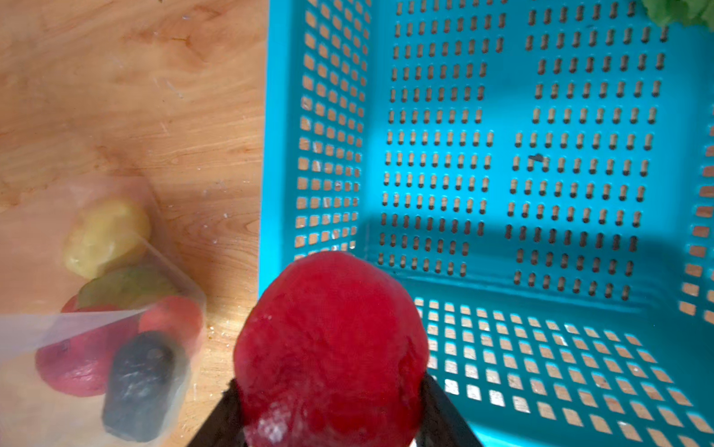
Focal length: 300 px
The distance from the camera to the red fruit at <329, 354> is 7 cm.
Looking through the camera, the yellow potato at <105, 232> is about 27 cm away.
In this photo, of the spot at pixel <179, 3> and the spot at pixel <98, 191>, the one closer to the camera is the spot at pixel <179, 3>.
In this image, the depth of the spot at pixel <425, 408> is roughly 9 cm.
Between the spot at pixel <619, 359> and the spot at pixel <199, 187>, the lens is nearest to the spot at pixel <619, 359>.
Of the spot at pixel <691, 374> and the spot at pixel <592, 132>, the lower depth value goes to the spot at pixel <691, 374>.
